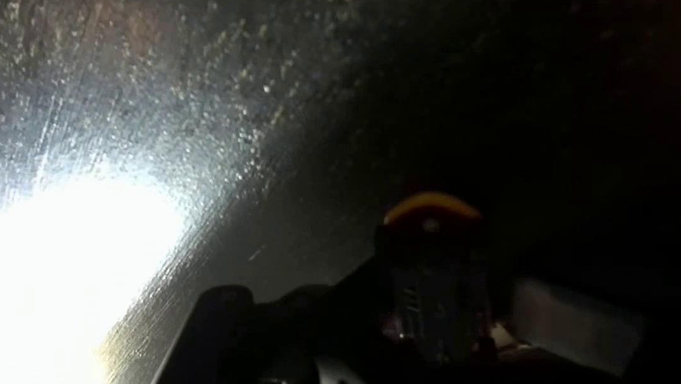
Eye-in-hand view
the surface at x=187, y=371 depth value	9.4cm
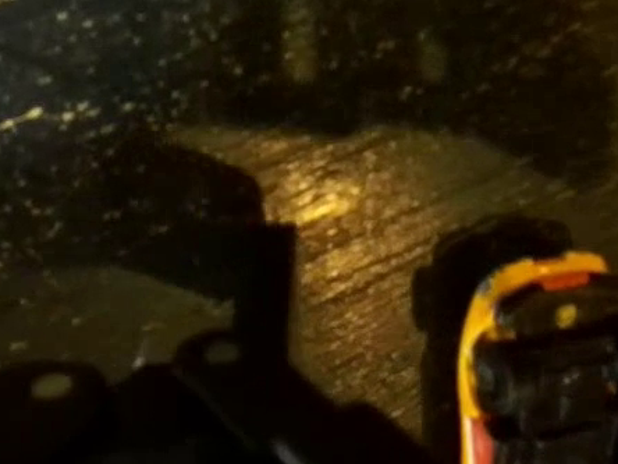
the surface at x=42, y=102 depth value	15.1cm
